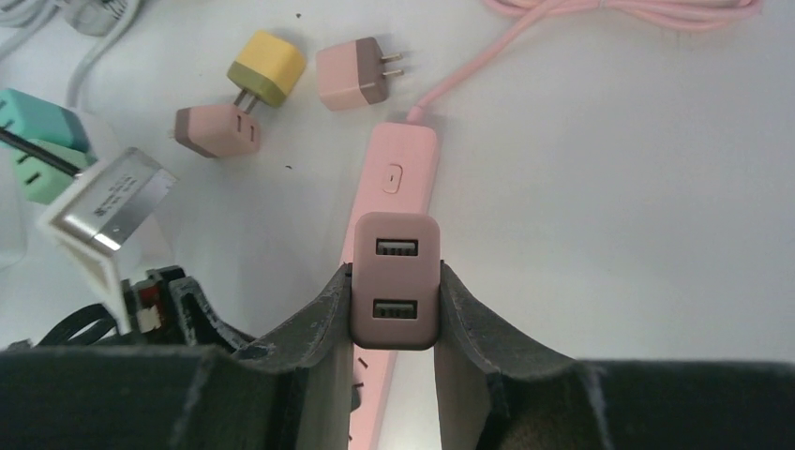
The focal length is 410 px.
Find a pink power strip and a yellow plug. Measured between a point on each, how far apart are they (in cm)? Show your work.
Pink power strip: at (401, 158), depth ~ 25.8 cm
Yellow plug: at (266, 69), depth ~ 29.6 cm
Gap across the image ~ 12.3 cm
Depth gap = 29.6 - 25.8 = 3.8 cm
Total distance = sqrt(gap across the image**2 + depth gap**2) = sqrt(12.3**2 + 3.8**2) = 12.9 cm
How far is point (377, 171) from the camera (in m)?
0.26
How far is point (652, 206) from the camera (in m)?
0.25
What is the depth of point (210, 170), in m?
0.32
